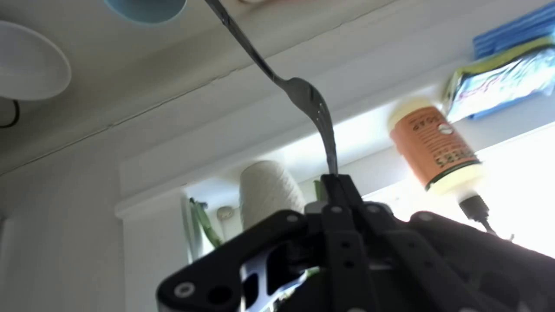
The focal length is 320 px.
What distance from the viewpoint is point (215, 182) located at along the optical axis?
405 millimetres

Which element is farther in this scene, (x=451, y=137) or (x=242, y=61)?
(x=242, y=61)

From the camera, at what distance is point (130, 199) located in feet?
1.355

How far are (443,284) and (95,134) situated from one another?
21.74 inches

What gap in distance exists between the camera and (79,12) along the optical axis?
1.442 feet

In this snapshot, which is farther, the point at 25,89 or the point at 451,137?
the point at 25,89

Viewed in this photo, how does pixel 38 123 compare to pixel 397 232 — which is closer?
pixel 397 232

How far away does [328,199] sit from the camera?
0.142 metres

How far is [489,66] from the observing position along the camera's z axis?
340mm

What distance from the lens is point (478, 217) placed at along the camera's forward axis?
33.4 centimetres

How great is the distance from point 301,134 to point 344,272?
31.1 centimetres

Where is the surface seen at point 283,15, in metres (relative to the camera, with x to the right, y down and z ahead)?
(0.006, -0.214, 0.477)

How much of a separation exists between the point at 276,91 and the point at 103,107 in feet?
0.904

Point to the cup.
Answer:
(149, 11)

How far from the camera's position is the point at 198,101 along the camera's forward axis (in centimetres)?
48.1

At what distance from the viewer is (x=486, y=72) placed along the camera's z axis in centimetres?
33.7

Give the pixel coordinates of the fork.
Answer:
(305, 97)

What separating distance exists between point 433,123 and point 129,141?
42.0cm

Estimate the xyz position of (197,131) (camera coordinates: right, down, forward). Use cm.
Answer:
(-11.7, -3.8, 45.0)
